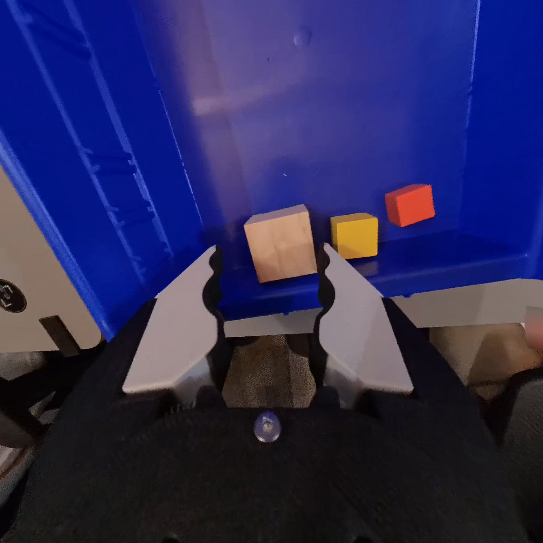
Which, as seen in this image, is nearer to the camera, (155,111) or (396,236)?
(155,111)

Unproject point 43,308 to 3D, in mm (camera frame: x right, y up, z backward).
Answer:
(-210, -34, -210)

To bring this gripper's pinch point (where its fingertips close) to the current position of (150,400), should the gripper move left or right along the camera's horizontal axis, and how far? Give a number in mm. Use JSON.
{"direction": "left", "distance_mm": 31}

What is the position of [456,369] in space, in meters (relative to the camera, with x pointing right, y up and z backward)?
(0.296, -0.157, -0.366)

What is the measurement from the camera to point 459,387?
0.202 ft

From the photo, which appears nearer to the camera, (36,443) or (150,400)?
(150,400)

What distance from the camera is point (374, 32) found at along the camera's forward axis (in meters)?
0.127

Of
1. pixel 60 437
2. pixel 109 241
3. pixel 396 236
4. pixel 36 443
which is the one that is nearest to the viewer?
pixel 60 437

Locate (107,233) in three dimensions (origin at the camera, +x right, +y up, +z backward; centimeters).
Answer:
(-7.1, 1.6, -9.8)

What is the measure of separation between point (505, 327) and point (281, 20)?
0.413 meters

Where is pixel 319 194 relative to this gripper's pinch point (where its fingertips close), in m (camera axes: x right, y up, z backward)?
(0.034, 0.040, -0.009)

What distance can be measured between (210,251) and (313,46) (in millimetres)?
132

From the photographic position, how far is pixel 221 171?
160 millimetres

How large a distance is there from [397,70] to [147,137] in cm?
14.9

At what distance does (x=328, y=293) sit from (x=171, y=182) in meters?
0.119

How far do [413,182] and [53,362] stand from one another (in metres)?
0.616

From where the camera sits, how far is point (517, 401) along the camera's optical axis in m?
0.192

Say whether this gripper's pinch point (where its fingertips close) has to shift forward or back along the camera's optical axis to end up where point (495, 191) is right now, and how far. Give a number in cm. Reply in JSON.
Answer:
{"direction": "back", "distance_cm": 2.2}

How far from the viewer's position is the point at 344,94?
0.139m

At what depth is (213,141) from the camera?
0.503 ft

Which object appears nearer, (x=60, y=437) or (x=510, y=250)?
(x=60, y=437)

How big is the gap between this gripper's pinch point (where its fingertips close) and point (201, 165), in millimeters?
78

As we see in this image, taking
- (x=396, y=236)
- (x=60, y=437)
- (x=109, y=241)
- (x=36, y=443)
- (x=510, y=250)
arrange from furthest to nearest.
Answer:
(x=36, y=443), (x=396, y=236), (x=510, y=250), (x=109, y=241), (x=60, y=437)

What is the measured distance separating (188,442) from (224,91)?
17.6 centimetres

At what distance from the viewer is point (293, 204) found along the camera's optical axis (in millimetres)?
166

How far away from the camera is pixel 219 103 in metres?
0.145

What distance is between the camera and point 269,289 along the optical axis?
14.8cm
